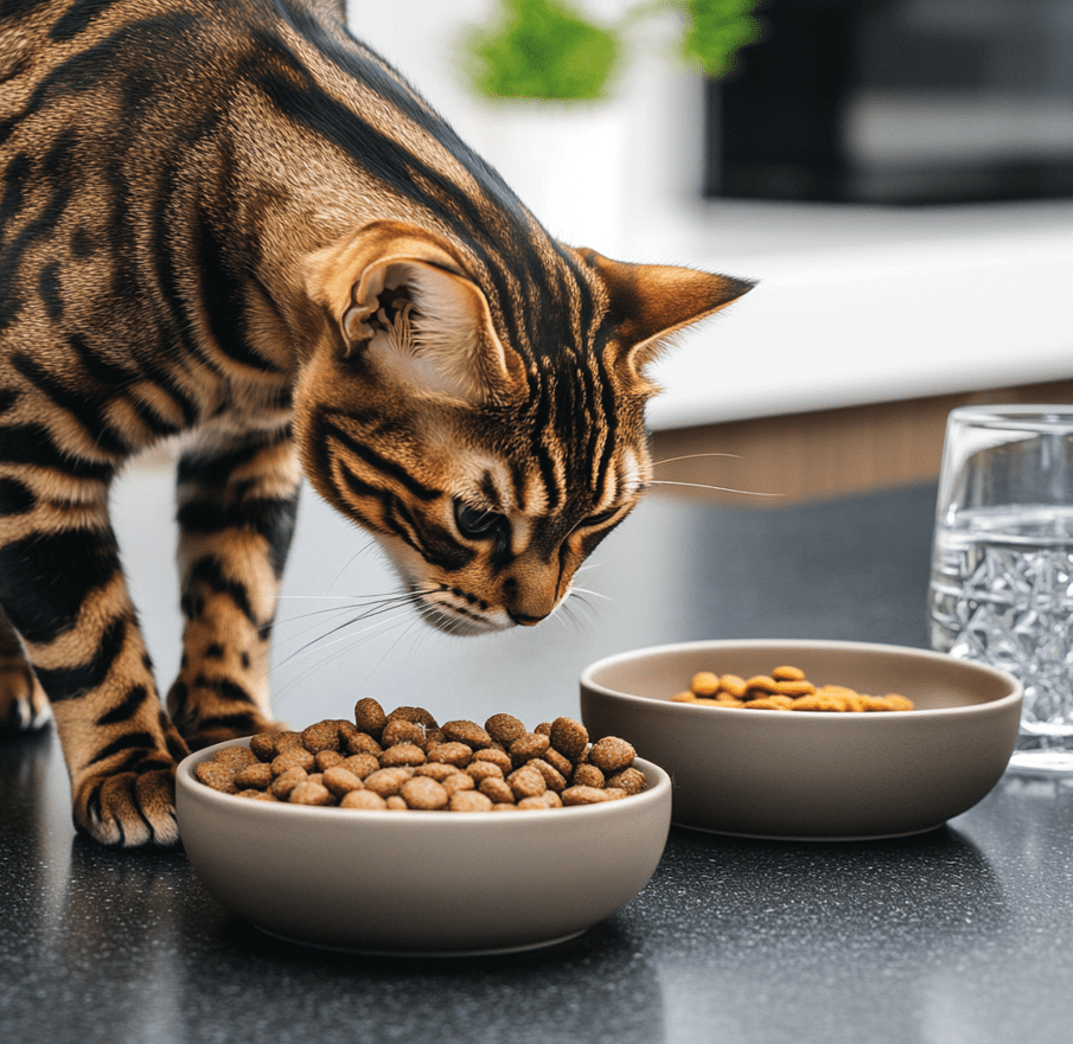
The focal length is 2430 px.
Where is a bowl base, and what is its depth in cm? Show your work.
Position in the image: (419, 953)
Edges: (255, 927), (582, 934)
Size in the image = √((582 − 255)² + (934 − 927)²) = 327 px
Physical size ≈ 9.7 cm
Depth = focal length × physical size / size in the image = 2430 × 9.7 / 327 = 72.1 cm
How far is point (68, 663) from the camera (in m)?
0.922
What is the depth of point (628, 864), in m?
0.724
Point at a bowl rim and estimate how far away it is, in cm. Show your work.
Position in the image: (410, 814)
Edges: (176, 786), (663, 800)
Size in the image = √((663 − 176)² + (800 − 786)²) = 487 px
Physical size ≈ 14.3 cm
Depth = focal length × physical size / size in the image = 2430 × 14.3 / 487 = 71.4 cm
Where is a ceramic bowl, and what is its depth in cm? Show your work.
Position in the image: (422, 869)
Edges: (191, 862), (653, 869)
Size in the image = √((653 − 191)² + (869 − 862)²) = 462 px
Physical size ≈ 13.5 cm
Depth = focal length × physical size / size in the image = 2430 × 13.5 / 462 = 71.0 cm
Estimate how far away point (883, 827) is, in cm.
83.2
